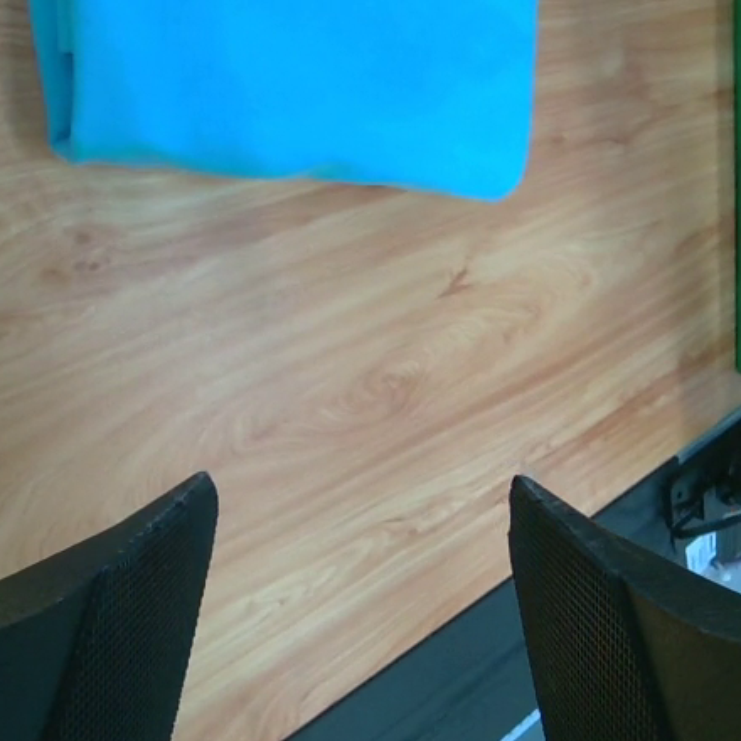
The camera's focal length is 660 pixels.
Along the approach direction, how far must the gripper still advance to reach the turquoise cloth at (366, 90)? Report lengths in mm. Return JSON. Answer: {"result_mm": 196}
